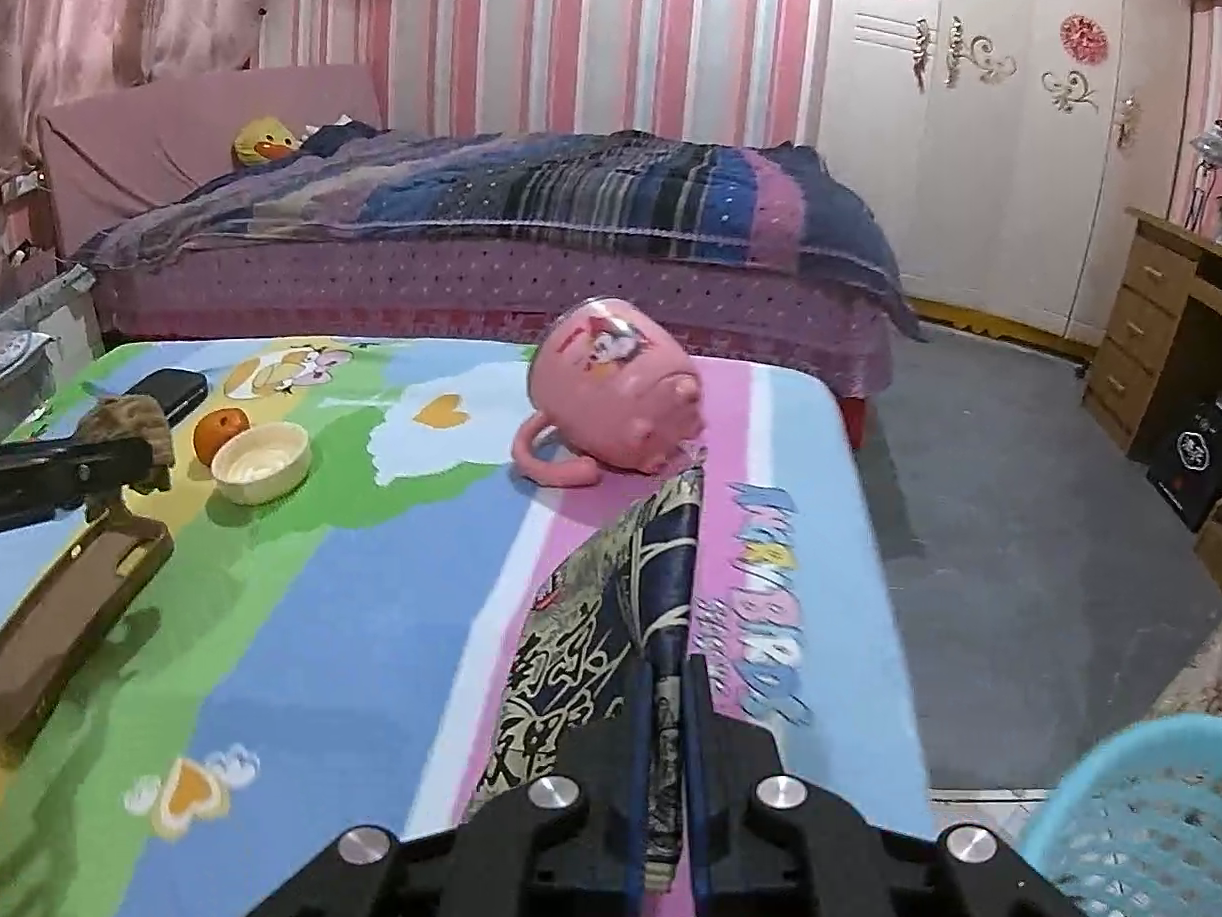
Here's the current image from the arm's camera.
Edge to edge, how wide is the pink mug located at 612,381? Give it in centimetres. approximately 8.8 cm
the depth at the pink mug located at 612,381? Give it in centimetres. approximately 28.6 cm
